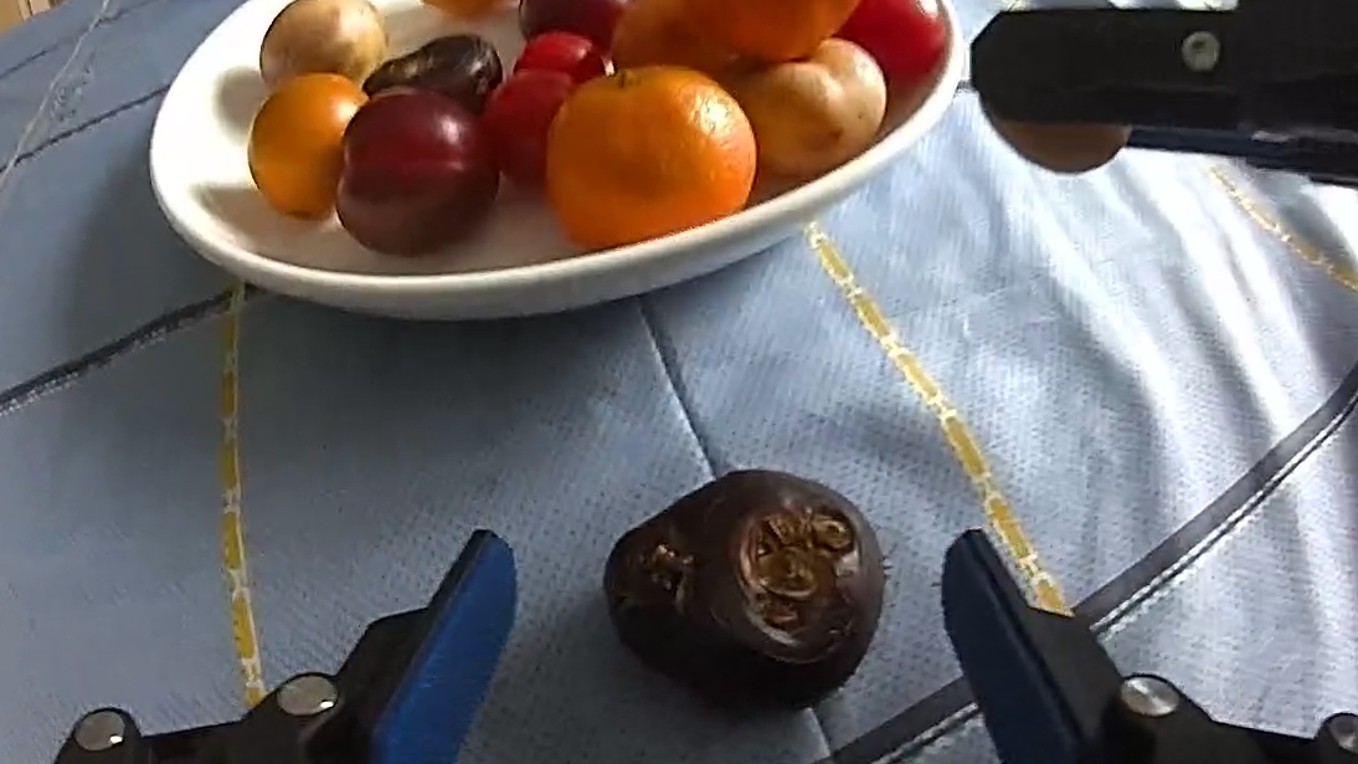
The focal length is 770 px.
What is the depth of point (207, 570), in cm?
13.6
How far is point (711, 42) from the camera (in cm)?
17.9
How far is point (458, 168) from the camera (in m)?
0.17
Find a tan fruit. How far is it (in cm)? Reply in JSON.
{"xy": [816, 114], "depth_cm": 17.5}
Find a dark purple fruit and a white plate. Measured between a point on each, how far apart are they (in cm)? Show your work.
Dark purple fruit: pixel (747, 590), depth ≈ 11.9 cm
White plate: pixel (402, 288), depth ≈ 13.7 cm
Difference across the image ≈ 8.2 cm
Depth difference = 13.7 − 11.9 = 1.8 cm
Total distance = √(difference across the image² + depth difference²) = √(8.2² + 1.8²) = 8.4 cm
